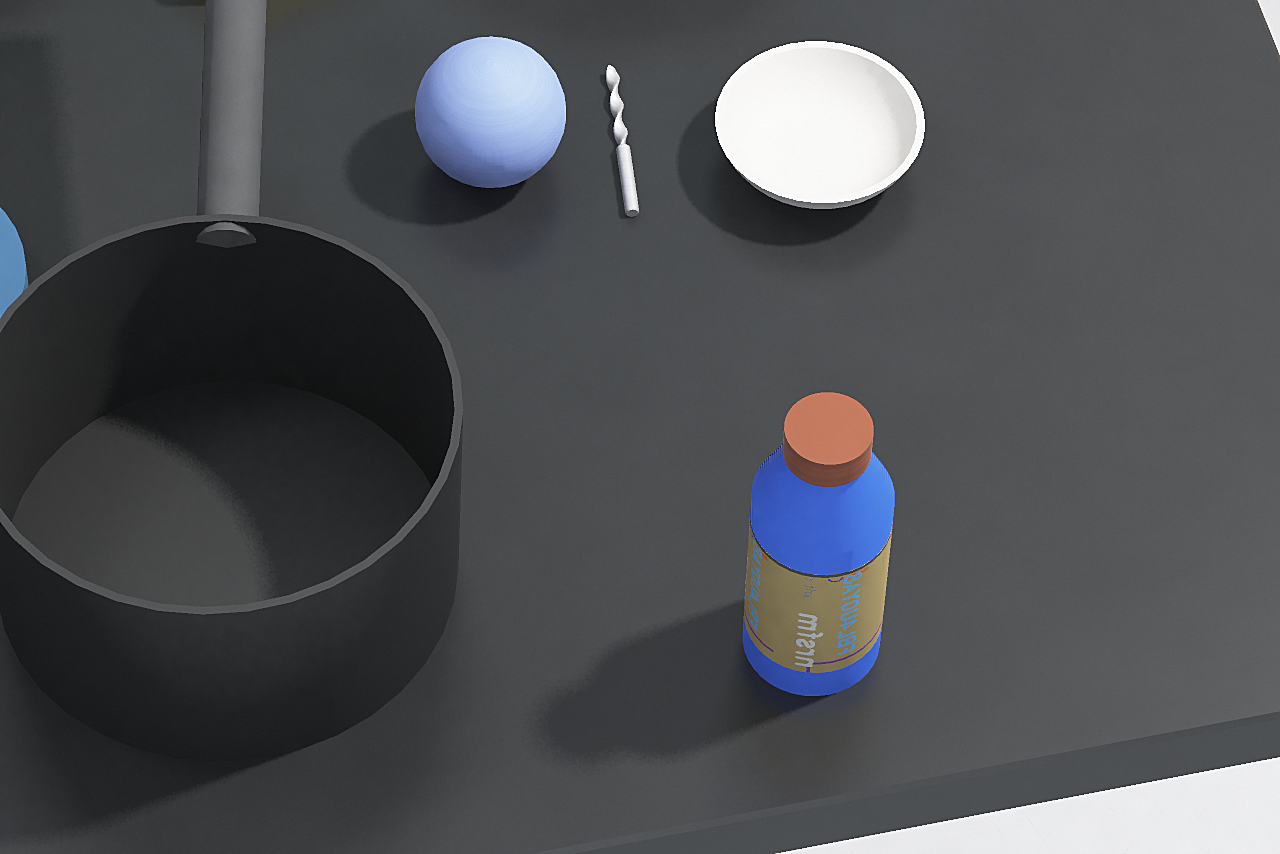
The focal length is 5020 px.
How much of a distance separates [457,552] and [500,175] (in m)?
0.17

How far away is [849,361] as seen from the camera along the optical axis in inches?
72.98

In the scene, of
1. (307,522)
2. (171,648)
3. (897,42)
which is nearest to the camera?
(171,648)

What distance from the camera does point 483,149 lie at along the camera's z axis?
1.86 metres

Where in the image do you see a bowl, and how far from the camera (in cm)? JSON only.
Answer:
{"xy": [819, 124], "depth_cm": 191.5}

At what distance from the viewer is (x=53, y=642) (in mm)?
1719

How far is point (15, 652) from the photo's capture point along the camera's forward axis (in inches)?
69.67

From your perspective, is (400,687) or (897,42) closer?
(400,687)

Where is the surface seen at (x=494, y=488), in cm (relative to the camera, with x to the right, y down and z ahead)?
(-5.3, 2.2, 181.7)

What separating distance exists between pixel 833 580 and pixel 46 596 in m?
0.27

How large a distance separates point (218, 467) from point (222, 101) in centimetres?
13.3

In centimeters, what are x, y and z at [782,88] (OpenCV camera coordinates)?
(5.4, -12.9, 191.7)

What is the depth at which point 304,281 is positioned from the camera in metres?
1.78

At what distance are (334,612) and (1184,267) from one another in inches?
15.08

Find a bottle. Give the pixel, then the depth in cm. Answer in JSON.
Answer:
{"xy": [818, 550], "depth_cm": 169.5}

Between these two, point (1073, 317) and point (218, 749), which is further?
point (1073, 317)

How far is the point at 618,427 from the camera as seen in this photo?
1.83 metres

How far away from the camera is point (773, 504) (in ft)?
5.57

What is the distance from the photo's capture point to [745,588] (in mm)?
1756
